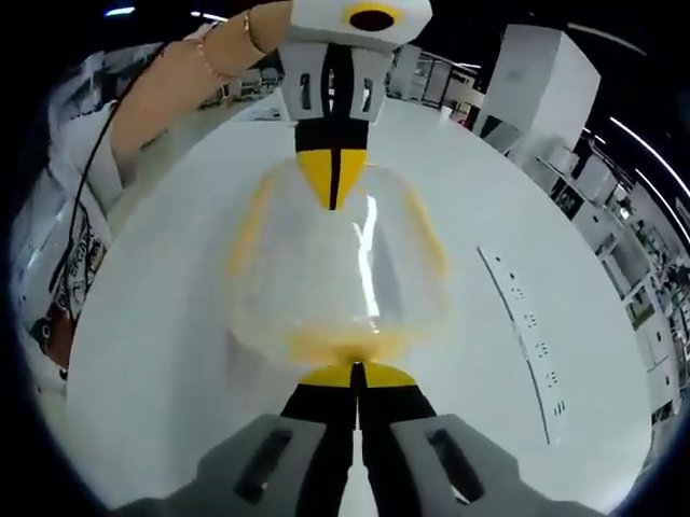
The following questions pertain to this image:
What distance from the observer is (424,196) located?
0.38 metres

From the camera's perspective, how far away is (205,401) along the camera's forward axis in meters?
0.13

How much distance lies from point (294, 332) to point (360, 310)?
0.07m

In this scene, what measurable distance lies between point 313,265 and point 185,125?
4.51 metres

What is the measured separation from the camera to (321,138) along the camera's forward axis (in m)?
0.14

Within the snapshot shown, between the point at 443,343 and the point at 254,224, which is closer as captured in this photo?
the point at 443,343

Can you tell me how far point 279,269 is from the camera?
0.23m

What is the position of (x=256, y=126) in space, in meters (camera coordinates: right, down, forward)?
(-0.297, -0.402, 0.538)

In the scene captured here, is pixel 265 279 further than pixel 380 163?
No

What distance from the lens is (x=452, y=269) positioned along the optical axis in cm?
26.7

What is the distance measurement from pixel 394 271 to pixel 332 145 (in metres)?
0.15

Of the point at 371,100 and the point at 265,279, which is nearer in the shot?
the point at 371,100

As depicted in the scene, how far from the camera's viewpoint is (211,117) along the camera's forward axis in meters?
2.86

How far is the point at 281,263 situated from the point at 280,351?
0.10 meters

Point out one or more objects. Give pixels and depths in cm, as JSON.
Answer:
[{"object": "box", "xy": [340, 269], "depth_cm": 24.0}]

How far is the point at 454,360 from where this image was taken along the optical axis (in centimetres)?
18.8

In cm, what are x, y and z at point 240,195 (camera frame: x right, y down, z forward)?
(-17.4, -10.1, 30.1)

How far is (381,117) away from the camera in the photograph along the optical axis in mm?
776
